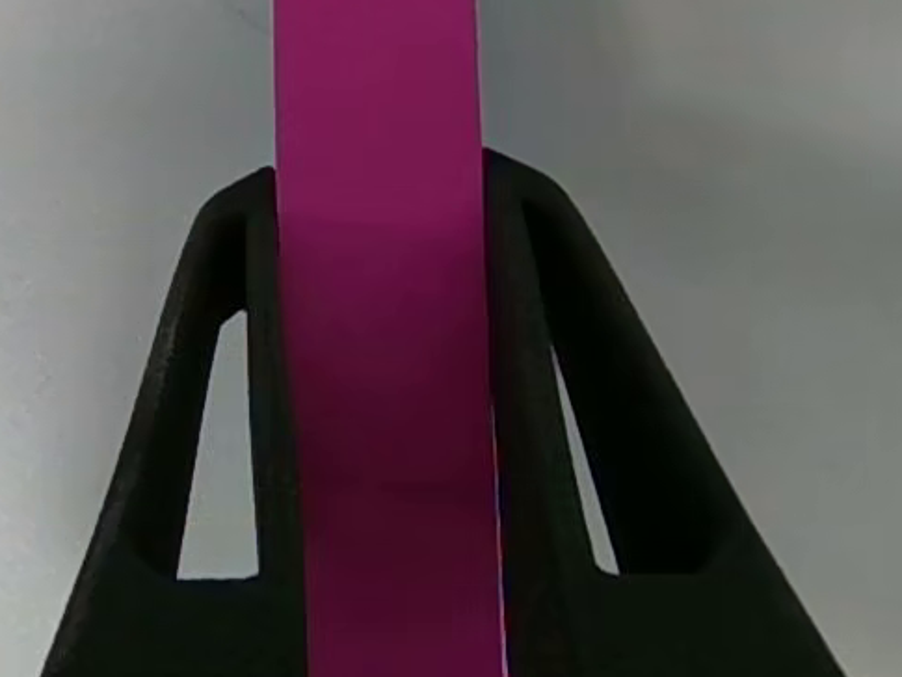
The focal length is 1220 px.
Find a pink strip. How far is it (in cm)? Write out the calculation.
Location: (371, 38)
Edge pixels: (277, 224), (483, 213)
Span in pixels = √((483 - 277)² + (224 - 213)²) = 206 px
Physical span ≈ 2.0 cm
Distance from the camera = focal length · physical span / span in pixels = 1220 · 2.0 / 206 = 11.8 cm
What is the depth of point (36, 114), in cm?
14.4
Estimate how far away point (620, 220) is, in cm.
13.4
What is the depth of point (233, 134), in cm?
14.0
